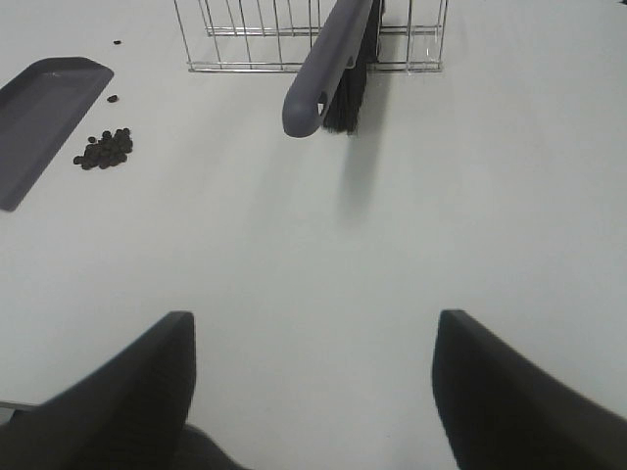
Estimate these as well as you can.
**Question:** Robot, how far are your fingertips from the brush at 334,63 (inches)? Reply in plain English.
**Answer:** 11.2 inches in a straight line.

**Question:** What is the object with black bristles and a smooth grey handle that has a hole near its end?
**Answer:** A brush

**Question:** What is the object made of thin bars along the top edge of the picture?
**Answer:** It is a wire rack or basket.

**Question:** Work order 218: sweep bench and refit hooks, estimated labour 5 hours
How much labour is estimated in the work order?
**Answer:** The estimated labour is 5 hours.

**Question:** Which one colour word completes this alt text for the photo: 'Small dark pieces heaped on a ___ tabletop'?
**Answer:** White

